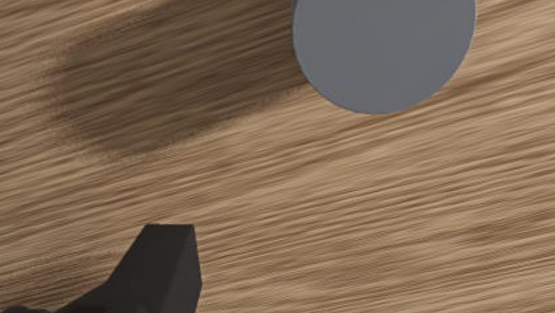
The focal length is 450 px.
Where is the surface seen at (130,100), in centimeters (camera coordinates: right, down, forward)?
(-5.2, -2.0, 16.2)

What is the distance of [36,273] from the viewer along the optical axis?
0.672 feet

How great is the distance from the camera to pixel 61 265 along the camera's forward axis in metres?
0.20

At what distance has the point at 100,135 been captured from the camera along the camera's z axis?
0.557 feet

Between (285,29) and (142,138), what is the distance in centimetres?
6.6

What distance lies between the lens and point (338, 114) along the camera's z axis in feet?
0.53

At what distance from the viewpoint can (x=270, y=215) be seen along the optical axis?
186mm

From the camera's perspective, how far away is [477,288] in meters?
0.20

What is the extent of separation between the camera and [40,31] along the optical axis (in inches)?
5.95

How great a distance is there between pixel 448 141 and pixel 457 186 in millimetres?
21

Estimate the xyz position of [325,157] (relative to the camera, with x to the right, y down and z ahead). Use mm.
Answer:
(18, 0, 171)

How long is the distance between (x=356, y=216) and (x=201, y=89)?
3.15 inches

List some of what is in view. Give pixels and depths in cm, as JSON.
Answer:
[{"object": "cylinder", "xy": [380, 16], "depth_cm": 10.1}]

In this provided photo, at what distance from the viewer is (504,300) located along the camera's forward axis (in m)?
0.21
